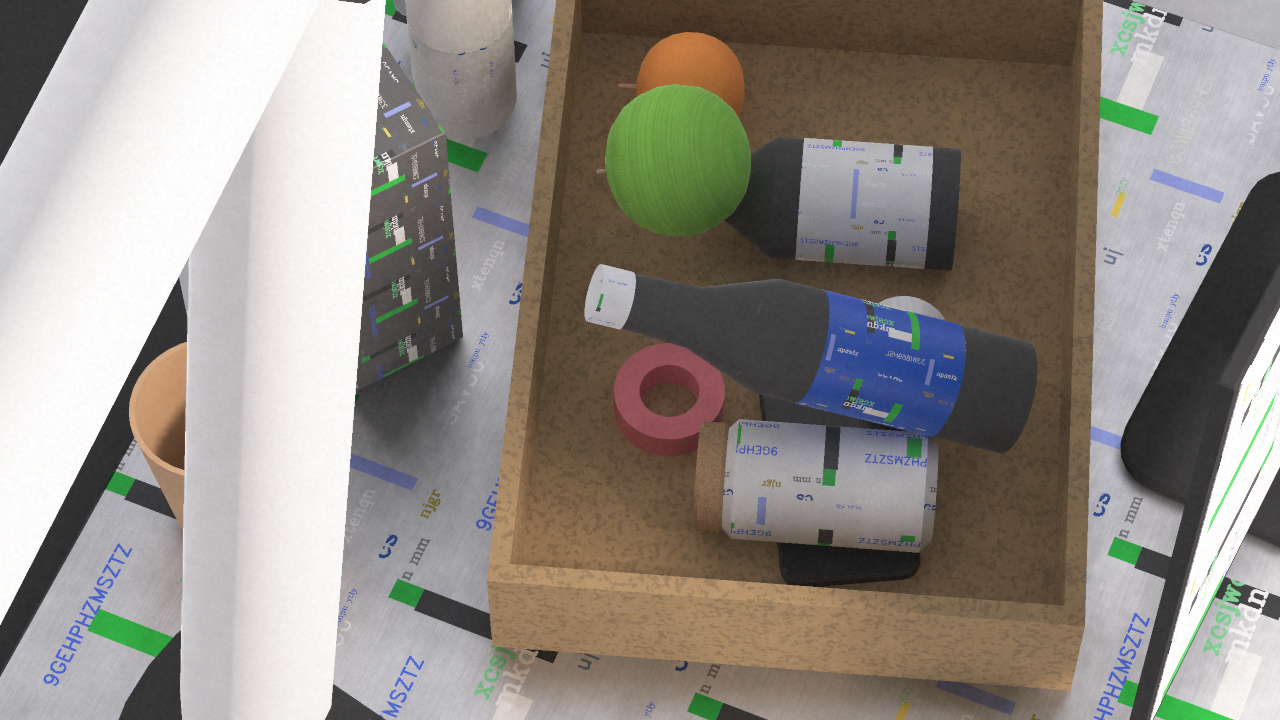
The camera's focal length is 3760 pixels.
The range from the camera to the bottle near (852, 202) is 201 cm.
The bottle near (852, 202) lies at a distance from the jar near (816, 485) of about 17 cm.
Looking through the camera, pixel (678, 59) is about 206 cm away.
